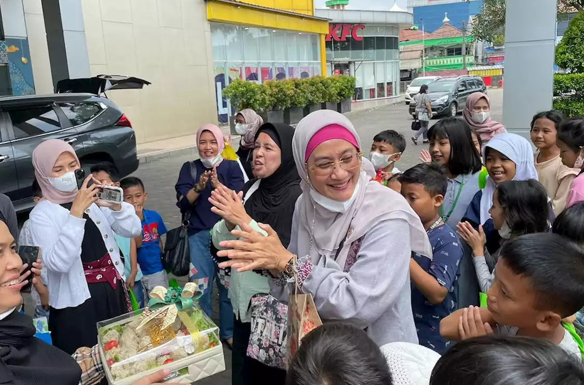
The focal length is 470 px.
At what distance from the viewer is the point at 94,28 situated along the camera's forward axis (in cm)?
1303

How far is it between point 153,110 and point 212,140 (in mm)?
11791

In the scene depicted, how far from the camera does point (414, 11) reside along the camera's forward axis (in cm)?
7022

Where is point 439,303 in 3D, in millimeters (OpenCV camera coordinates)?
(754, 565, 2415)

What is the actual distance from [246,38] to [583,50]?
550 inches

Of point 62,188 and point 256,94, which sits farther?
point 256,94

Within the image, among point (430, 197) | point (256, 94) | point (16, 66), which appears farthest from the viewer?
point (256, 94)

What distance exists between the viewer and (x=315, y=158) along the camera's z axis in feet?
6.04

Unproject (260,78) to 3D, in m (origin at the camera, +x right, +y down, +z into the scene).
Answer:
(-1.38, -4.97, 20.47)

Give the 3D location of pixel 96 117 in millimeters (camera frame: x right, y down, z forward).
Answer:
(-3098, -1177, 7342)

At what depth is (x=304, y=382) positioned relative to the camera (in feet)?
3.80

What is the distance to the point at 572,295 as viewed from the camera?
153cm

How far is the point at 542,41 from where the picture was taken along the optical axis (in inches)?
228

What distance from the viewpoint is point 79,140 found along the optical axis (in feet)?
22.7

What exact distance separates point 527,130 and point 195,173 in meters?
4.32

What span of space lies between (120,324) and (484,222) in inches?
91.4

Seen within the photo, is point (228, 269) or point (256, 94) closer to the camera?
point (228, 269)

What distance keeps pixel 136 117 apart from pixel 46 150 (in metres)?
12.1

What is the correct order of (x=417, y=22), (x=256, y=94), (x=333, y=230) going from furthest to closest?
(x=417, y=22), (x=256, y=94), (x=333, y=230)

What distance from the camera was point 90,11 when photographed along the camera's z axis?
1294 cm

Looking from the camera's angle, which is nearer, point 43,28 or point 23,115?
point 23,115

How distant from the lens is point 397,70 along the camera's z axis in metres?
34.1

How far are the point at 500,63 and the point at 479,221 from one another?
202ft
